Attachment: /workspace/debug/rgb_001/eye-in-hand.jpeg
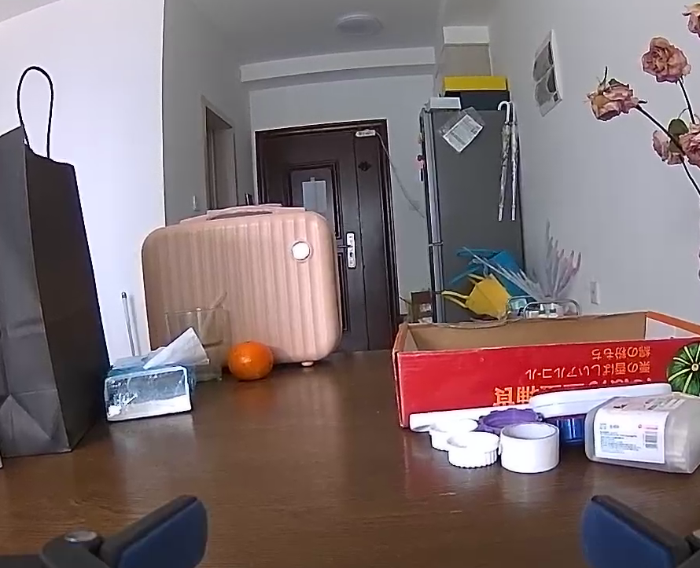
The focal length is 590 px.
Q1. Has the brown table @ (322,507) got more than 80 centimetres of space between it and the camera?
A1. nope

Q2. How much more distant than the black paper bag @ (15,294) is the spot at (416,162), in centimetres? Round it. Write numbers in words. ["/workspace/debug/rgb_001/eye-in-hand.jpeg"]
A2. four hundred forty-seven centimetres

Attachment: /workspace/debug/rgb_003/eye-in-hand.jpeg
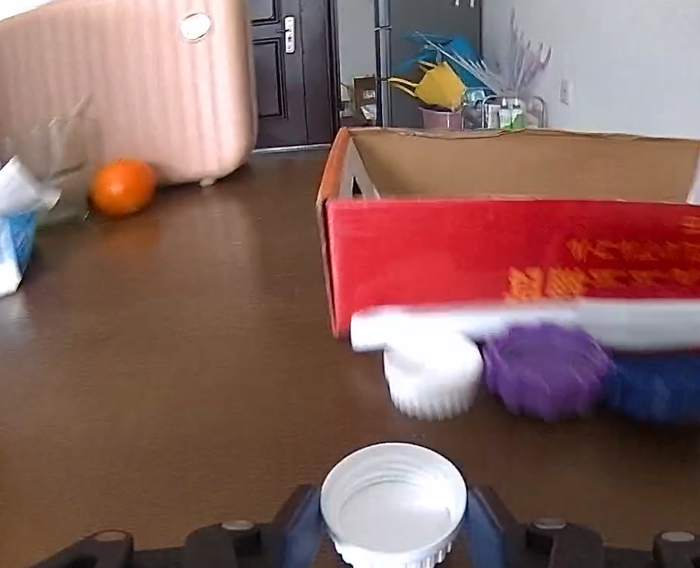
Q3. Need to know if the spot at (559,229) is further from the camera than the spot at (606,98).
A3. nope

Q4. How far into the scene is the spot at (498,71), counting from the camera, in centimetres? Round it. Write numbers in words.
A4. two hundred sixty-two centimetres

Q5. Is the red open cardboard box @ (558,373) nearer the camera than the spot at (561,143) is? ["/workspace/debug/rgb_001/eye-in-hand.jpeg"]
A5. yep

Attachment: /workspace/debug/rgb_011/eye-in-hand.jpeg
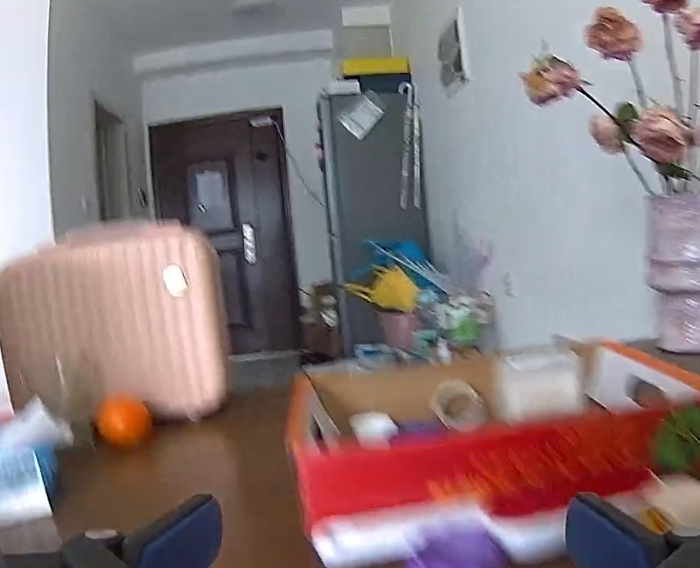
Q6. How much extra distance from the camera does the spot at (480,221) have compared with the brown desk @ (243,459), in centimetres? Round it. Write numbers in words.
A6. one hundred eighty-six centimetres

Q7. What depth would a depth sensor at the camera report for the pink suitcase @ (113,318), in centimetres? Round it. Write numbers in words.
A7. sixty-six centimetres

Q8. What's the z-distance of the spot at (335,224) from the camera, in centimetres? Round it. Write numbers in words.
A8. three hundred twenty-five centimetres

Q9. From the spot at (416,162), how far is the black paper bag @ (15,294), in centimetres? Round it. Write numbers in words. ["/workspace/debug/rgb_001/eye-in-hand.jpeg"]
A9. four hundred sixty-seven centimetres

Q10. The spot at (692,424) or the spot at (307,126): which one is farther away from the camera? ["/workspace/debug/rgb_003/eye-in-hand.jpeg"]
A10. the spot at (307,126)

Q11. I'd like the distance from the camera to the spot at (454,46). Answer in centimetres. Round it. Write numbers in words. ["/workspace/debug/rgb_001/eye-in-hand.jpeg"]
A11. three hundred eighty-six centimetres

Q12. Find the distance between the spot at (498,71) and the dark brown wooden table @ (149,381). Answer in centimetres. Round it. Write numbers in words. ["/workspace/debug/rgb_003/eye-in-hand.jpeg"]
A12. two hundred seventy-one centimetres

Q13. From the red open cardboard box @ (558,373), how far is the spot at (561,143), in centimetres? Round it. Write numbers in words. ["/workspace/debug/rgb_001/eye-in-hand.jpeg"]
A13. two hundred twenty-two centimetres

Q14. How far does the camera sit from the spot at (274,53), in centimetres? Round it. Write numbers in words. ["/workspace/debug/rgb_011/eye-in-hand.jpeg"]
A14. four hundred forty-eight centimetres

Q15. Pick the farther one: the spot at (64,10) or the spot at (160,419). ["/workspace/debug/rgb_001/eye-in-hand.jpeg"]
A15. the spot at (64,10)

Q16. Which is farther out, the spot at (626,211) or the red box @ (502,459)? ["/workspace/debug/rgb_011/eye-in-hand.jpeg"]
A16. the spot at (626,211)

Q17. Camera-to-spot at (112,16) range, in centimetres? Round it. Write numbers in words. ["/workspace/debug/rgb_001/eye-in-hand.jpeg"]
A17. two hundred ninety-two centimetres

